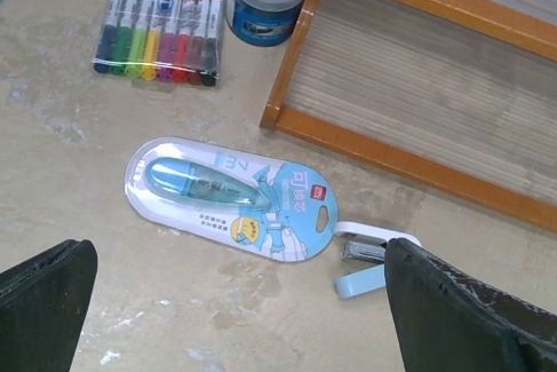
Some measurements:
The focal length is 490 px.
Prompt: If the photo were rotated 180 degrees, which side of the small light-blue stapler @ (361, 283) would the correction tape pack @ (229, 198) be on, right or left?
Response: Right

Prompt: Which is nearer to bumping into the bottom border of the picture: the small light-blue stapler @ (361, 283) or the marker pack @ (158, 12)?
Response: The small light-blue stapler

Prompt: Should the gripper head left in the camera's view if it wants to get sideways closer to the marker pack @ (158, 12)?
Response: Yes

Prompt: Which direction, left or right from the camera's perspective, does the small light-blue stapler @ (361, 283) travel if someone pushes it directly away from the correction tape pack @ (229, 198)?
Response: Right

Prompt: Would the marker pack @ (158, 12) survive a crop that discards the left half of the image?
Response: No

